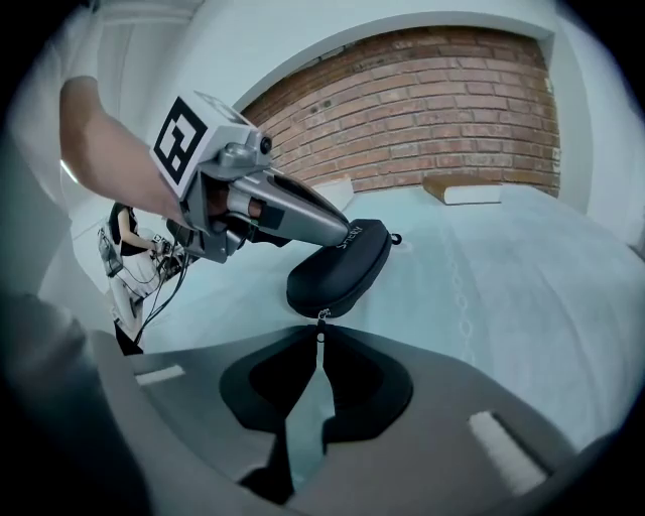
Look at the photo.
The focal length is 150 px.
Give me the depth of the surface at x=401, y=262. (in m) 0.193 m
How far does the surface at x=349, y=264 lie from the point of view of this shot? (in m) 0.139 m
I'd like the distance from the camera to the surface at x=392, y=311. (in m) 0.137 m
